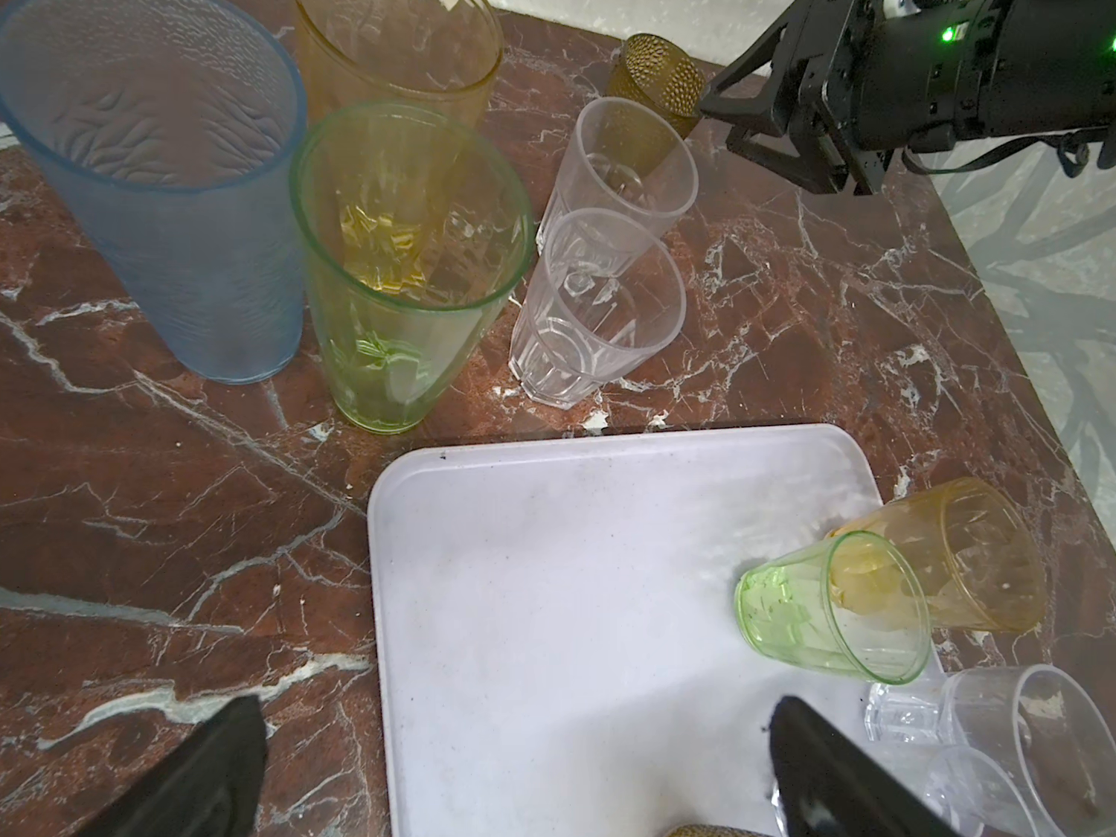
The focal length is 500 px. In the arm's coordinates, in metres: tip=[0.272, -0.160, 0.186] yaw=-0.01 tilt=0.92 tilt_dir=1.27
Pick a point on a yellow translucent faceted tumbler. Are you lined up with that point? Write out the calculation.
Yellow translucent faceted tumbler: at (408, 198)
Going straight down, the gripper lands at: (398, 691)
Offset right in the image ≈ -0.026 m
Offset up in the image ≈ 0.182 m
Image right, in the arm's axes = (cos(yaw), sin(yaw)) = (cos(-0.01), sin(-0.01)) = (1.000, -0.010)
Image up, in the arm's axes = (-sin(yaw), cos(yaw)) = (0.010, 1.000)
Move = offset right × image right + offset up × image up = -0.026 × (1.000, -0.010) + 0.182 × (0.010, 1.000) = (-0.024, 0.182) m
Target = tip + move = (0.272, -0.160) + (-0.024, 0.182) = (0.248, 0.022) m
Length of the move = √((-0.024)² + 0.182²) = 0.184 m
Lined up (within 0.02 m)? 0.184 ≥ 0.02, so no
